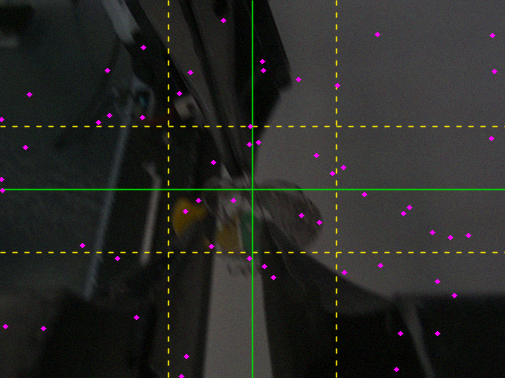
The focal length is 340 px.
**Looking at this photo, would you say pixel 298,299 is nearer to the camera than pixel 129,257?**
Yes.

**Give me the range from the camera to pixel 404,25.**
582 mm.

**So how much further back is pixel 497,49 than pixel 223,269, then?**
107 mm.

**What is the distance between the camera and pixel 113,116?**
548 mm.

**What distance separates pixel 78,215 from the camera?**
480 mm.

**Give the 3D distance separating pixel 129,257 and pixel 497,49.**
640 mm.

